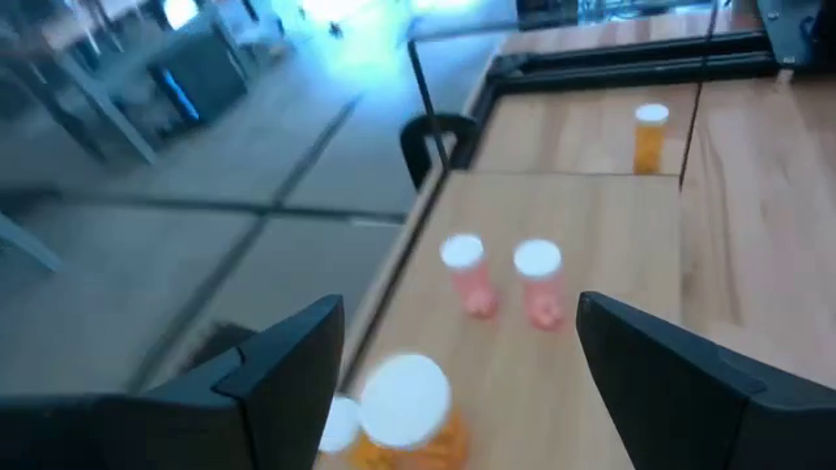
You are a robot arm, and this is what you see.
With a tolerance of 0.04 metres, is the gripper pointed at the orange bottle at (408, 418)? Nope.
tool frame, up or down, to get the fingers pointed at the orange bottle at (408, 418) Down.
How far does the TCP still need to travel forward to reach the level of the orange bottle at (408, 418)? 5.7 centimetres.
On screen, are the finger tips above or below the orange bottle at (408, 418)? Above.
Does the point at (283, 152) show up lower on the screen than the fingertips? Nope.
